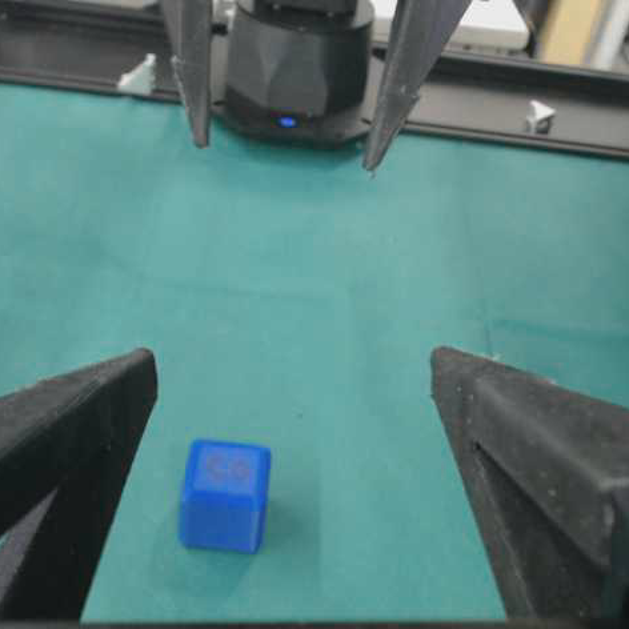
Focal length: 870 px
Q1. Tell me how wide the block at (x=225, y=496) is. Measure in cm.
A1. 4.0

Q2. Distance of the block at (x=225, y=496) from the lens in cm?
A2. 39.9

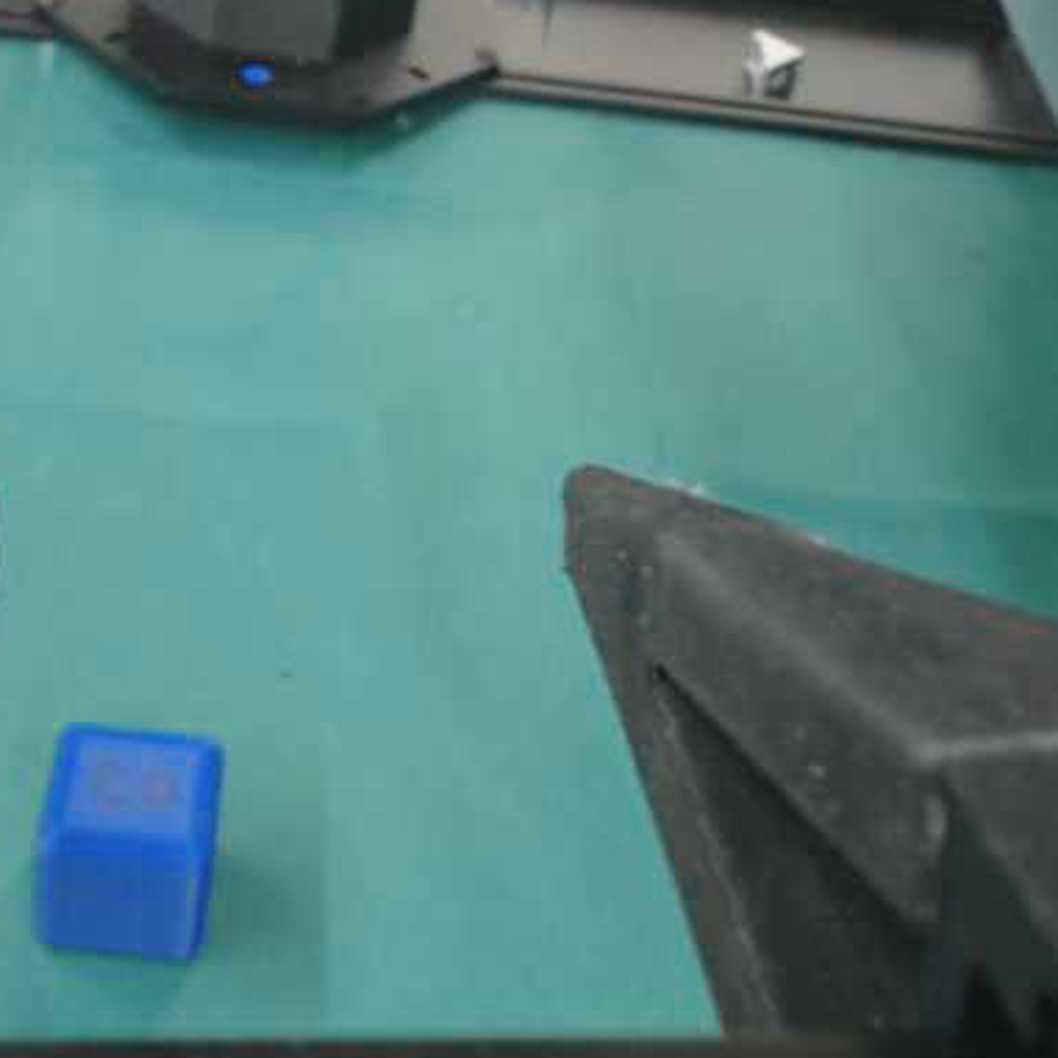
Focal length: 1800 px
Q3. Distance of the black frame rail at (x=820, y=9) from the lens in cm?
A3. 86.8

